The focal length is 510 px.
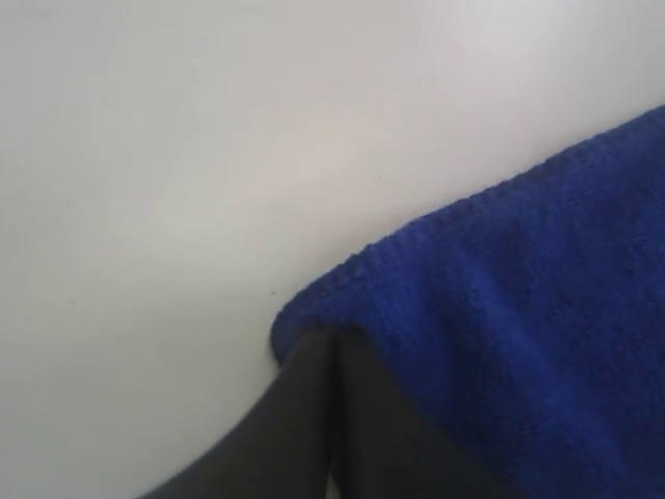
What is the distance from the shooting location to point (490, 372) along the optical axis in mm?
120

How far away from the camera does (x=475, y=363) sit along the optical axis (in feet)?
0.397

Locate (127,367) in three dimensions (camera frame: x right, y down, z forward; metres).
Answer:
(-0.052, 0.036, 0.131)

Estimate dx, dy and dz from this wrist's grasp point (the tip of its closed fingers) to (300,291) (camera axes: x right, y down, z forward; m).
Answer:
(-0.007, -0.016, 0.009)

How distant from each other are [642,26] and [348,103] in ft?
0.306

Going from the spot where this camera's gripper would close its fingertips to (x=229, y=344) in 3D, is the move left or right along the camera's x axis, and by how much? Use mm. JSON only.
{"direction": "left", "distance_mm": 26}

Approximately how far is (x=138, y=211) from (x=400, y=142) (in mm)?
76

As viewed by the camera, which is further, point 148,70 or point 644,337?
point 148,70

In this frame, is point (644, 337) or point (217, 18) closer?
point (644, 337)

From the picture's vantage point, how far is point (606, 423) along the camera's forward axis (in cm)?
12.0

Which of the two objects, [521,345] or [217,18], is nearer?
[521,345]

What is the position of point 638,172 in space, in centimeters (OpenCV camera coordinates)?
(8.2, -1.5, 13.7)

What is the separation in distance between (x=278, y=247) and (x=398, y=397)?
64mm

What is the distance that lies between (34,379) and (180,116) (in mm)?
80

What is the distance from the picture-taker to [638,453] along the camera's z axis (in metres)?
0.118

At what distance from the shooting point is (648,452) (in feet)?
0.388

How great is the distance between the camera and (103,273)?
0.139 meters

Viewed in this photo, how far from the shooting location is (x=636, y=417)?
120 millimetres

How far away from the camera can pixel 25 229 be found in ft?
0.469

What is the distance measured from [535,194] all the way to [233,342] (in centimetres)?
8.8

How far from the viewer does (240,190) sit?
0.475 feet

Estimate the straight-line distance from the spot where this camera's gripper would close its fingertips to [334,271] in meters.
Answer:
0.022

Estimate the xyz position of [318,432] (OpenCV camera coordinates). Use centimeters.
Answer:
(-0.2, 3.0, 7.5)

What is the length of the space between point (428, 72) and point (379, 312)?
76mm

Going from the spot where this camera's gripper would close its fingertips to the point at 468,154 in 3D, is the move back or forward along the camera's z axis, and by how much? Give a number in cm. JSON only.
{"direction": "forward", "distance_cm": 2.6}
